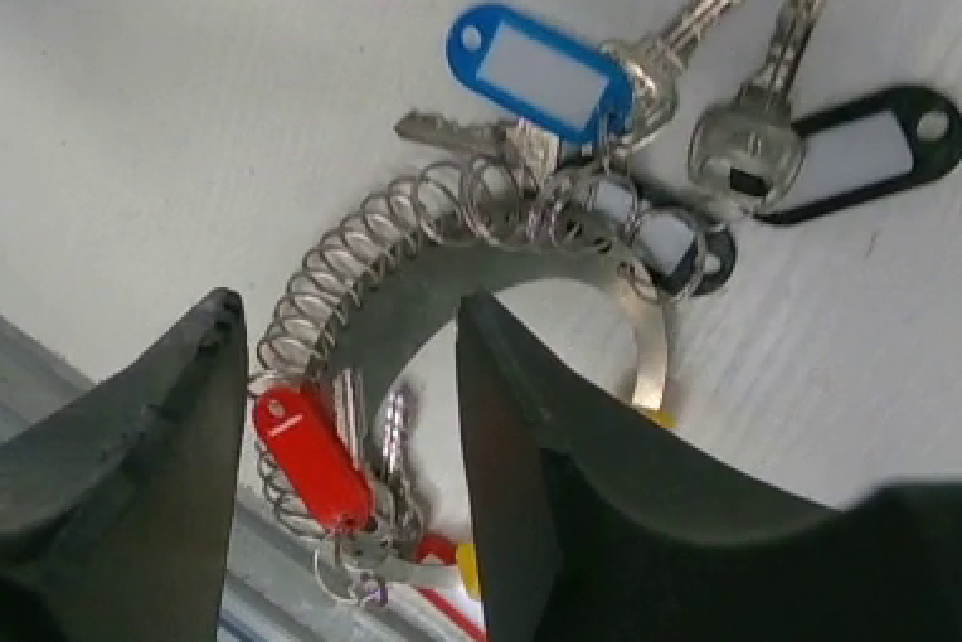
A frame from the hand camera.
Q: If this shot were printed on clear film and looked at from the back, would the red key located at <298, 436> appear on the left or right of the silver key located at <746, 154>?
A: right
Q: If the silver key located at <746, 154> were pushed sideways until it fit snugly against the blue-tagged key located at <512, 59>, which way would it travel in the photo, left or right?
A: left
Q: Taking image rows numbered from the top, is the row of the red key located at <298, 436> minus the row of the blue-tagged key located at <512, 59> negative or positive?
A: positive
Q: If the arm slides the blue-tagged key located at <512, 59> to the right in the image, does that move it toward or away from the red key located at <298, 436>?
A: away from
